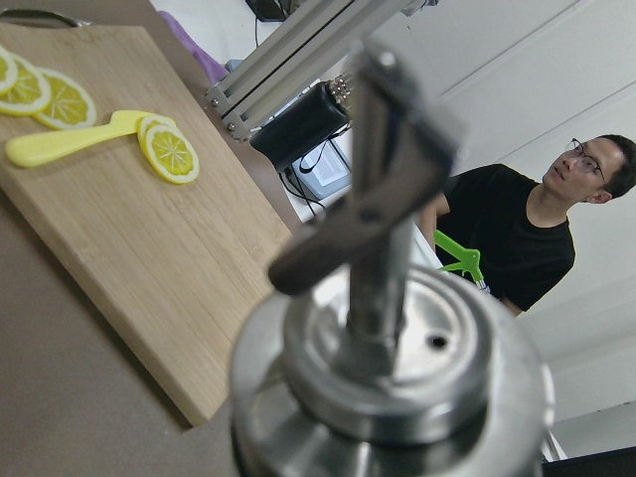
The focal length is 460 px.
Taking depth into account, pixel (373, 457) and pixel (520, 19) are 2370 millimeters apart.
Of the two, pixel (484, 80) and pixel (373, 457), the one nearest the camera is pixel (373, 457).
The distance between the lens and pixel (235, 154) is 521 millimeters.
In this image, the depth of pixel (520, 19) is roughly 2058 millimeters.
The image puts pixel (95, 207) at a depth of 333 millimeters.
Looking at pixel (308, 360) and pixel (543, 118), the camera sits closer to pixel (308, 360).
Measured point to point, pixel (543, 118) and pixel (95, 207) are 2240 millimeters apart.
